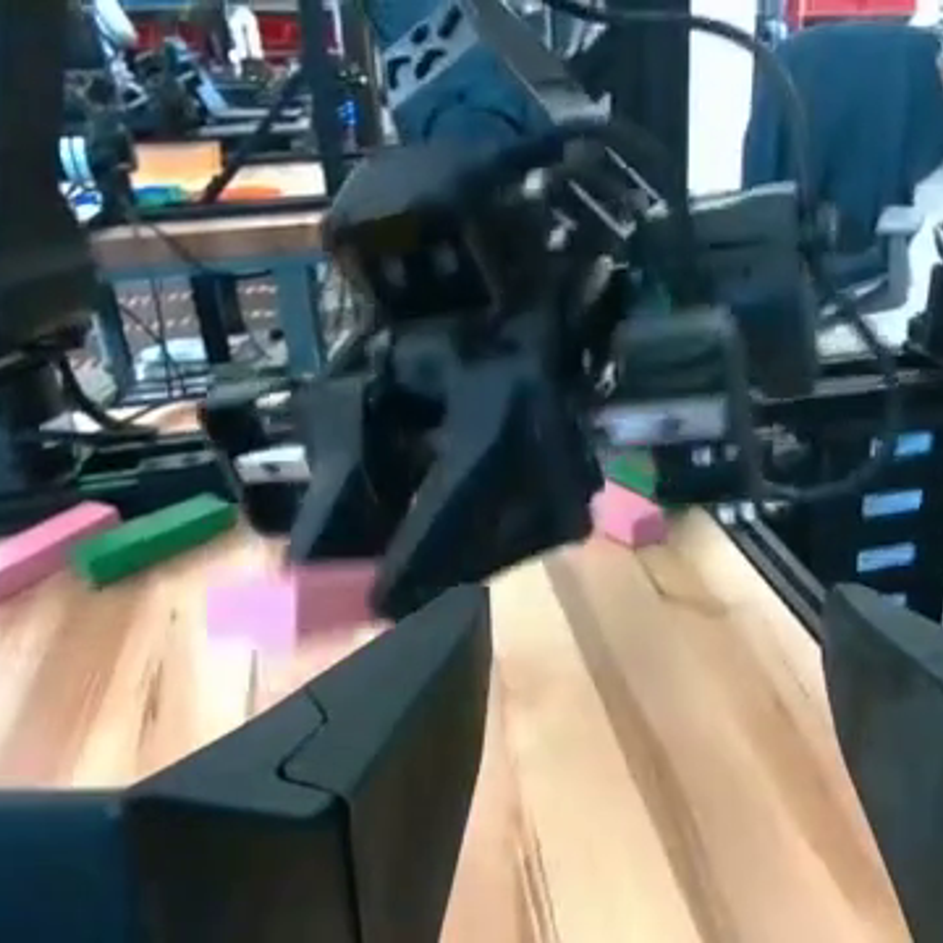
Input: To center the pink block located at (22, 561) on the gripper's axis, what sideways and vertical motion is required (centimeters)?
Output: left: 28.1 and down: 11.8
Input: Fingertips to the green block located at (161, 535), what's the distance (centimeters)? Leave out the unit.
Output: 38.2
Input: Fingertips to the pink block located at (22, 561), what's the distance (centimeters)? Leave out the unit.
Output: 40.5
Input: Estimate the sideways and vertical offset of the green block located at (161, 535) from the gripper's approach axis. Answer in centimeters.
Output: left: 22.4 and down: 11.4
